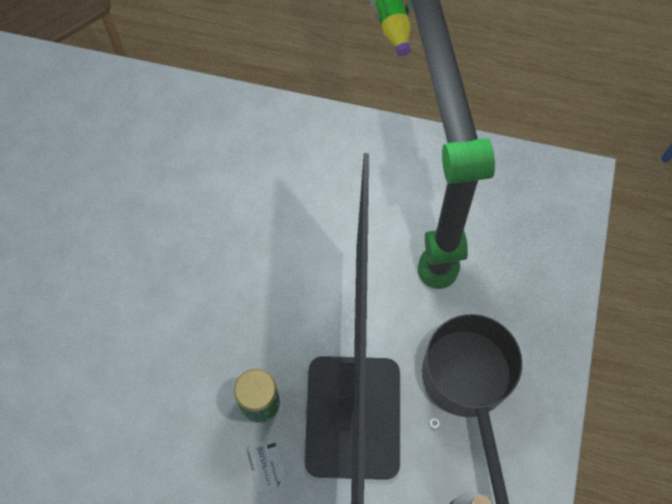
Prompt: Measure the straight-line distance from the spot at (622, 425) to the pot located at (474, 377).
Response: My estimate is 1.0 meters.

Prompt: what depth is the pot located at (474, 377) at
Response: Maybe 1.5 meters.

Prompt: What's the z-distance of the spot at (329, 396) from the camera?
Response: Roughly 1.5 meters from the viewpoint.

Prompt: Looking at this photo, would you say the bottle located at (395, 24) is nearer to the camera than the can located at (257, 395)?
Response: No.

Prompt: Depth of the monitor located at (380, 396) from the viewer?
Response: Somewhere near 1.5 meters.

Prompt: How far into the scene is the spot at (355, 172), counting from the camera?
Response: 1.7 meters from the camera.

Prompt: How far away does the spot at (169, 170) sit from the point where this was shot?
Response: Estimated at 1.7 meters.

